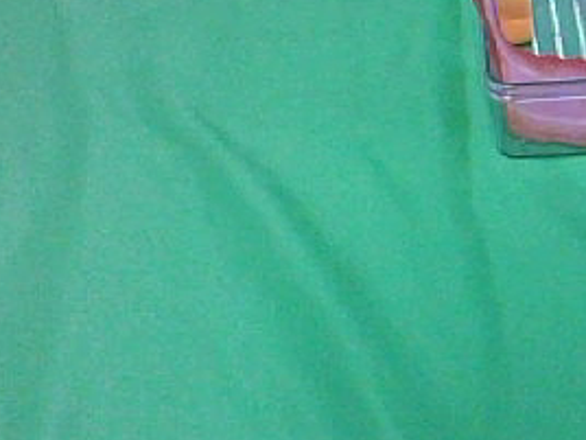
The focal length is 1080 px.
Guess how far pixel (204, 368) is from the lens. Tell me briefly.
Around 410 mm.
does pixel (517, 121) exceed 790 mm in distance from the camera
Nope.
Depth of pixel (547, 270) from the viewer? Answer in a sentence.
The depth is 415 mm.
